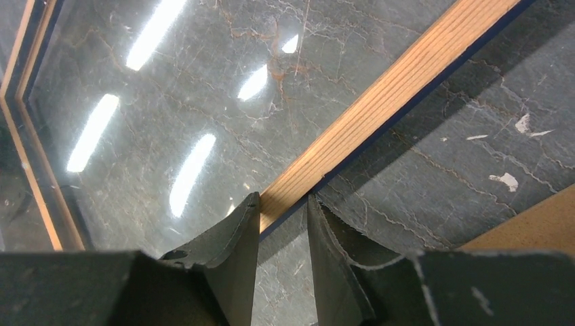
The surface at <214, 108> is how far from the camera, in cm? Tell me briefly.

Measured from the camera, the surface at <214, 108> is 21.1 centimeters away.

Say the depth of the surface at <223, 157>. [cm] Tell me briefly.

The surface at <223, 157> sits 20.7 centimeters from the camera.

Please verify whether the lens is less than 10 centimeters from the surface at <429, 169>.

No

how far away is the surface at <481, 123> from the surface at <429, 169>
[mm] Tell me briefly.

As the crow flies, the surface at <429, 169> to the surface at <481, 123> is 30 millimeters.

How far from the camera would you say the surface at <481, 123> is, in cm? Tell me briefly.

Relative to the camera, the surface at <481, 123> sits at a depth of 13.2 centimeters.

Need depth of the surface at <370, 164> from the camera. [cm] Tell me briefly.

Seen from the camera, the surface at <370, 164> lies at a depth of 15.6 centimeters.

